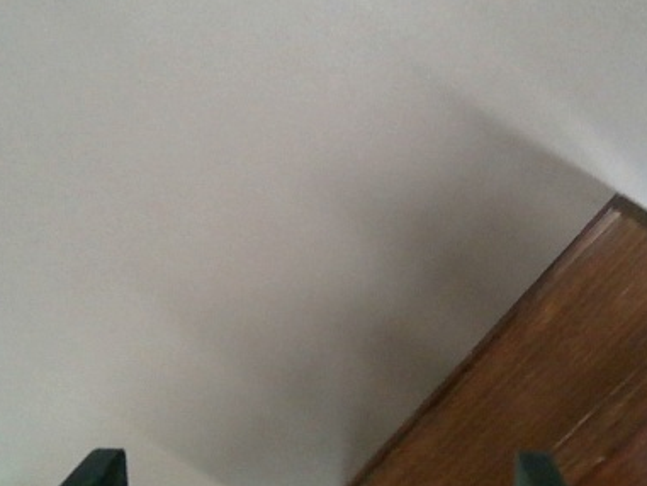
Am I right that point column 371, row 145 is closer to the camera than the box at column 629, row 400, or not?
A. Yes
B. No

B.

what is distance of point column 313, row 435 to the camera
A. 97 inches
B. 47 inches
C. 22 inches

C.

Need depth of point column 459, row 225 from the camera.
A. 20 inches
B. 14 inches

A.

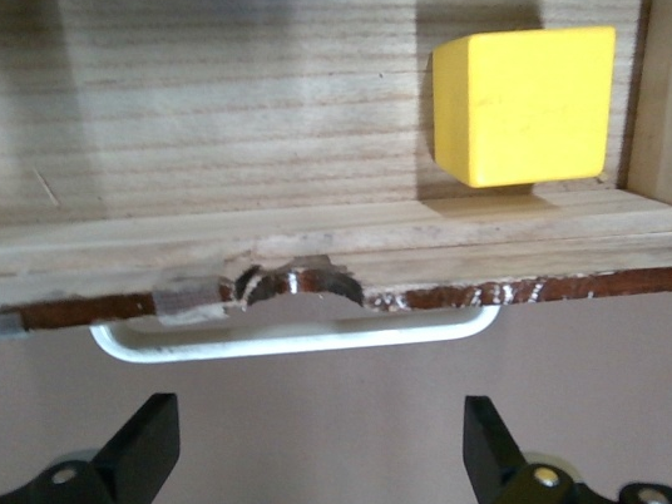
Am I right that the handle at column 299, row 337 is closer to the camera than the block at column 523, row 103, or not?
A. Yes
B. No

B.

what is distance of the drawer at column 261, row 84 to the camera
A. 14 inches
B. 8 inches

B.

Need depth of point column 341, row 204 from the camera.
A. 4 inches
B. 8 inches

B.

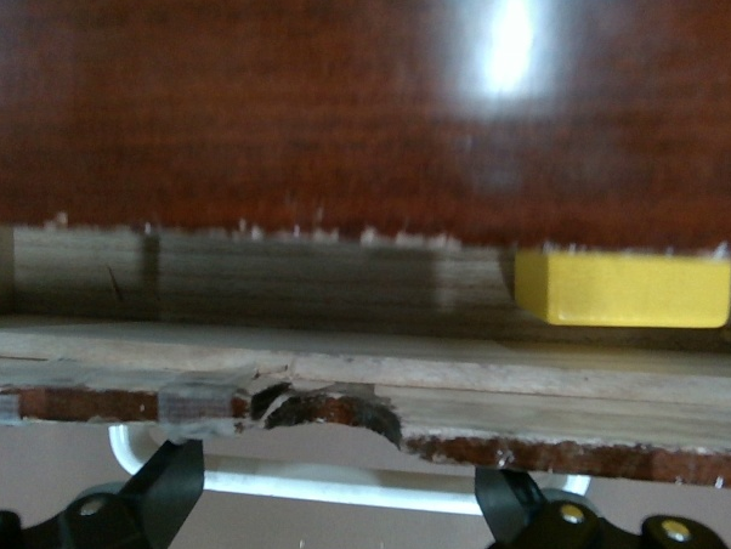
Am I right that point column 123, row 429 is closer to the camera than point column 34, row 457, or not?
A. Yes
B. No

A.

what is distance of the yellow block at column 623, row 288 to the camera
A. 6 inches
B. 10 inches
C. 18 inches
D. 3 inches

A.

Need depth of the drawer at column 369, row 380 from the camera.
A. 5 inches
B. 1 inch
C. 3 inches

A.

